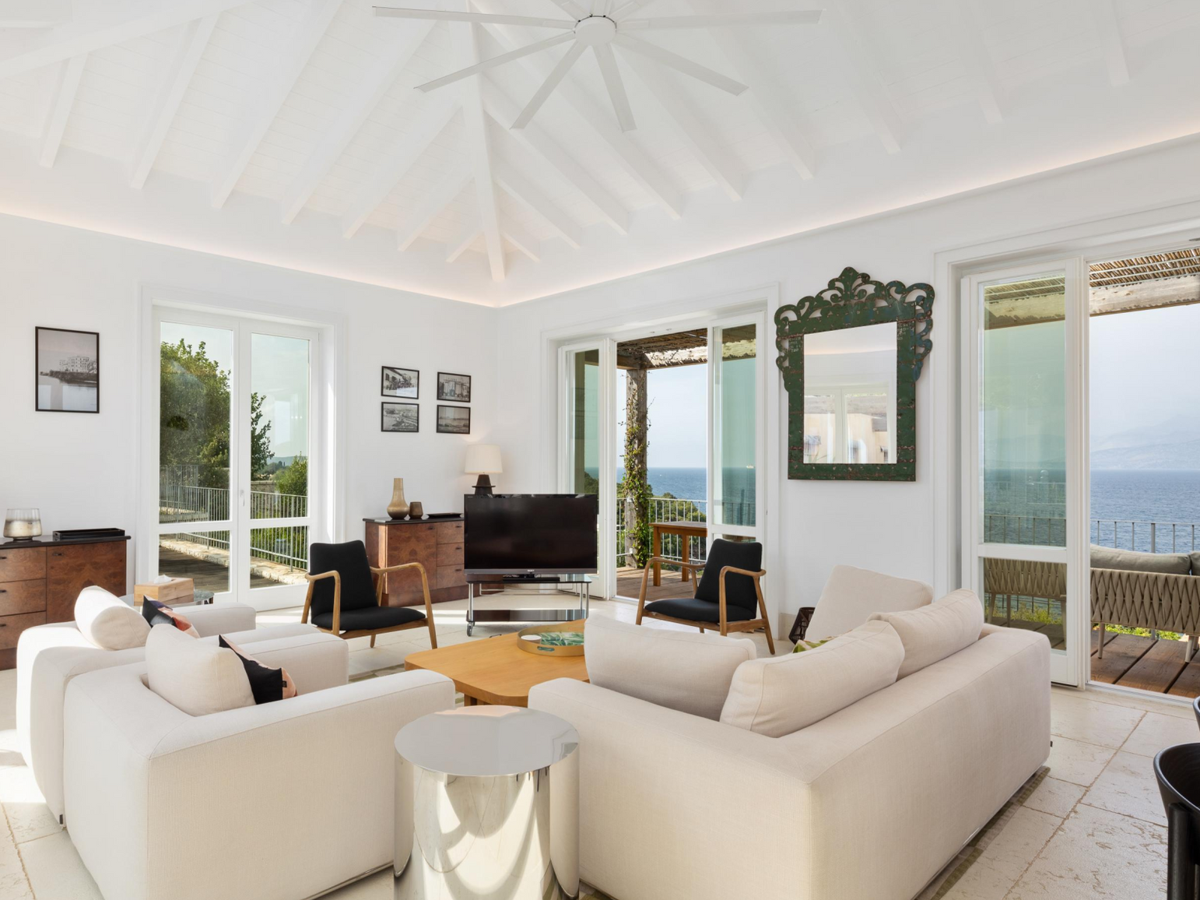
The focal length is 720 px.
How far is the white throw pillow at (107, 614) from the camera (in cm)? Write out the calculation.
Edge pixels: (76, 599), (143, 644)
Physical span ≈ 30.2 cm
Apparent span = √((143 − 76)² + (644 − 599)²) = 81 px
Depth = focal length × physical span ÷ apparent span = 720 × 30.2 ÷ 81 = 268.4 cm
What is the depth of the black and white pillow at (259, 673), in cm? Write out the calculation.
Edge pixels: (222, 634), (265, 703)
Physical span ≈ 24.0 cm
Apparent span = √((265 − 222)² + (703 − 634)²) = 81 px
Depth = focal length × physical span ÷ apparent span = 720 × 24.0 ÷ 81 = 213.3 cm
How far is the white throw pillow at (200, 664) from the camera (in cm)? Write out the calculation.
Edge pixels: (144, 657), (253, 695)
Physical span ≈ 32.0 cm
Apparent span = √((253 − 144)² + (695 − 657)²) = 115 px
Depth = focal length × physical span ÷ apparent span = 720 × 32.0 ÷ 115 = 200.3 cm
